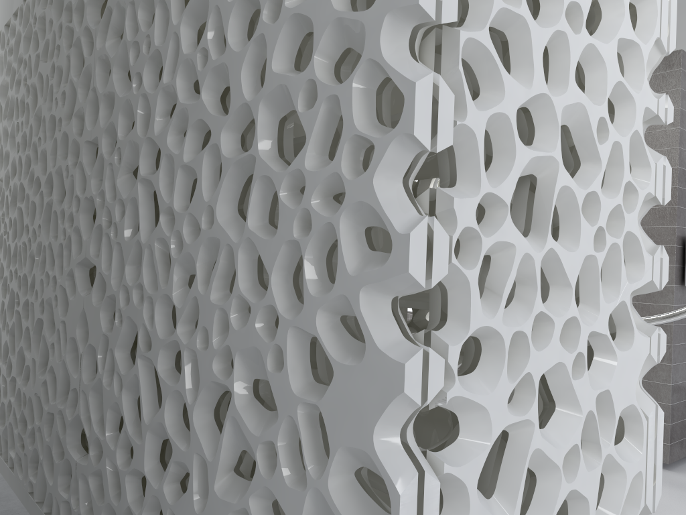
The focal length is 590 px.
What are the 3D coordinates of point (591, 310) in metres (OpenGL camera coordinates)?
(0.71, -0.15, -1.69)

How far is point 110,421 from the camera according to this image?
7.99ft

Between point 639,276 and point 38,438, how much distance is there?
3.07 metres

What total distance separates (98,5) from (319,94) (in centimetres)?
198

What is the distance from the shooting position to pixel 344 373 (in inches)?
51.6

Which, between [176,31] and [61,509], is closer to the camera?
[176,31]

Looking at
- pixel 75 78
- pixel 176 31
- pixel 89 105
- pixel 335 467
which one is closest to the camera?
pixel 335 467

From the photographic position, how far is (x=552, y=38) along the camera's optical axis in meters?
1.55

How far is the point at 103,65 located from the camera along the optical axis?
271cm

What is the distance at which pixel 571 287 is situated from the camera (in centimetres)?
158

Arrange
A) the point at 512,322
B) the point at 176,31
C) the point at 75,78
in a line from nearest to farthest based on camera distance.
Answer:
the point at 512,322, the point at 176,31, the point at 75,78

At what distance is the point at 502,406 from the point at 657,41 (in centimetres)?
135

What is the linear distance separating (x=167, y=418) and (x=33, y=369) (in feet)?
5.94

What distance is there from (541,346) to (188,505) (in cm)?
118

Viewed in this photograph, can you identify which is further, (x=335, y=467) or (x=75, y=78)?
(x=75, y=78)

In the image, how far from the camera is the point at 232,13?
1.77m

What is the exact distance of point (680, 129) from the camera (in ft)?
13.2

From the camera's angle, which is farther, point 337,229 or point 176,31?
point 176,31

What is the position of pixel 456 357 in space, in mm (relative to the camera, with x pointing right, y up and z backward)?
(243, -213, -1272)

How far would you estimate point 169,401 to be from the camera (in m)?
2.01

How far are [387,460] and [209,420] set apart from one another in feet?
2.67

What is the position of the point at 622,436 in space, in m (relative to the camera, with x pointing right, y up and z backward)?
(0.92, -0.59, -1.95)

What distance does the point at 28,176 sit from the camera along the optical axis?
11.9 feet
